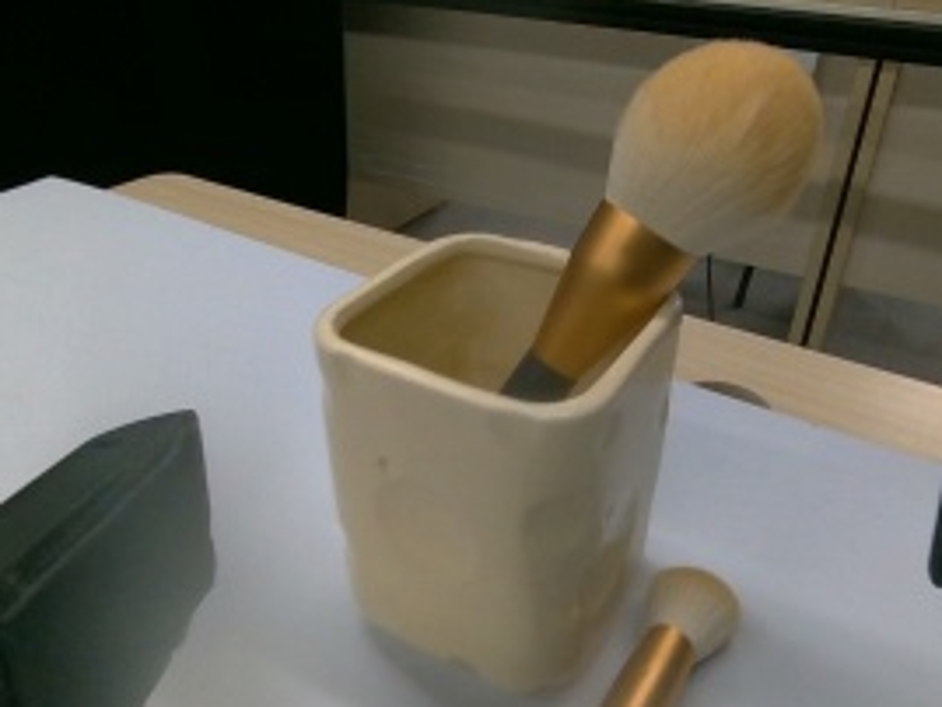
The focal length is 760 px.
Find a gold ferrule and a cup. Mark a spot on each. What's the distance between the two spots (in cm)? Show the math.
Gold ferrule: at (625, 267), depth ≈ 19.7 cm
Cup: at (492, 484), depth ≈ 17.8 cm
Difference in the image plane ≈ 6.4 cm
Depth difference = 19.7 − 17.8 = 1.9 cm
Straight-line distance = √(difference in the image plane² + depth difference²) = √(6.4² + 1.9²) = 6.7 cm
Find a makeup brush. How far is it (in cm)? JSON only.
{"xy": [723, 117], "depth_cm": 17.3}
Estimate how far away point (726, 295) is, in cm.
166.7
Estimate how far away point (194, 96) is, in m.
1.233
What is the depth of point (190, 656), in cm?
23.8
